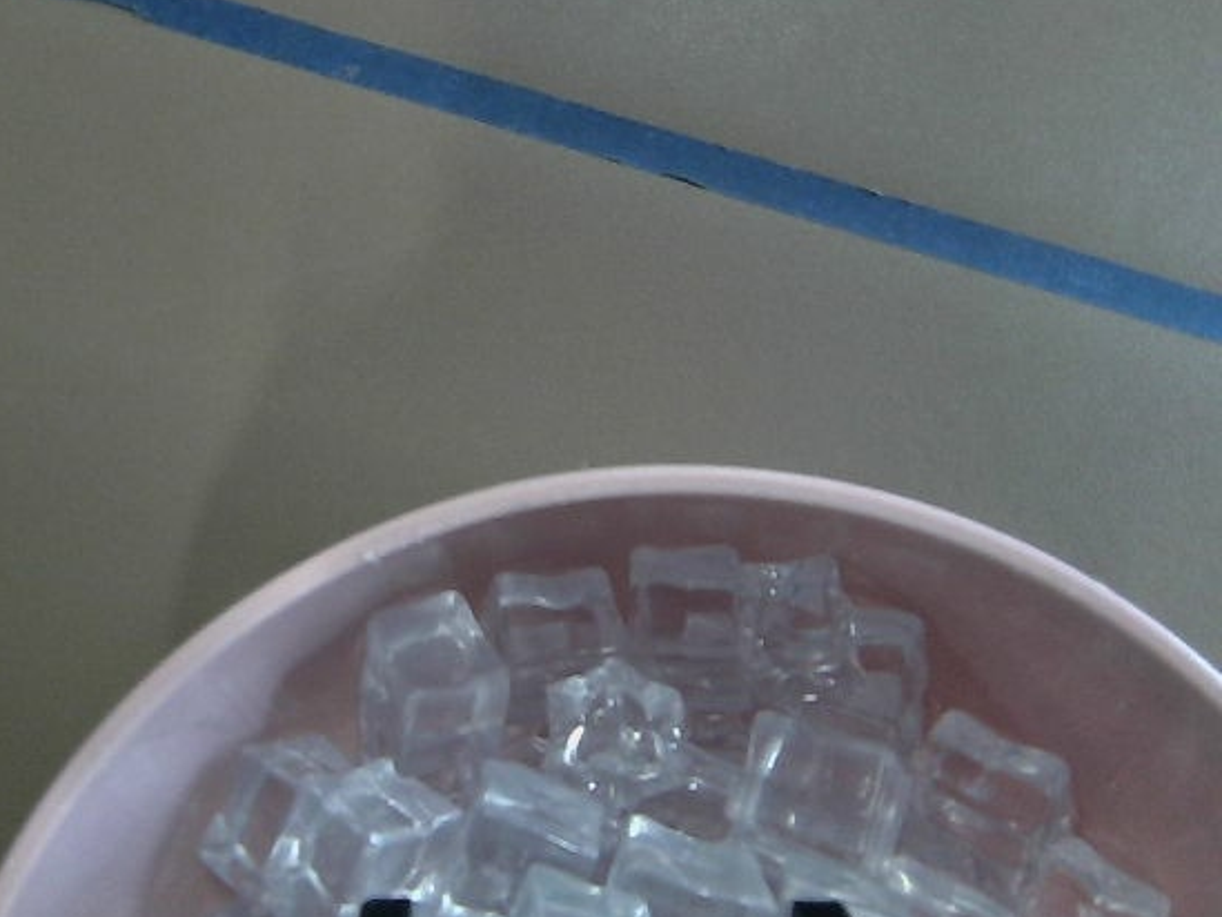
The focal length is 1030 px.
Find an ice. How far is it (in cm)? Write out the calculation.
Pixel: (432, 675)
Endpoints: (435, 595), (435, 782)
Apparent size = 782 - 595 = 187 px
Actual size ≈ 3.3 cm
Depth = focal length × actual size / apparent size = 1030 × 3.3 / 187 = 18.2 cm
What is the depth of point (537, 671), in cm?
18.8
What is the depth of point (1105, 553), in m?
0.225
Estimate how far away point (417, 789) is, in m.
0.180
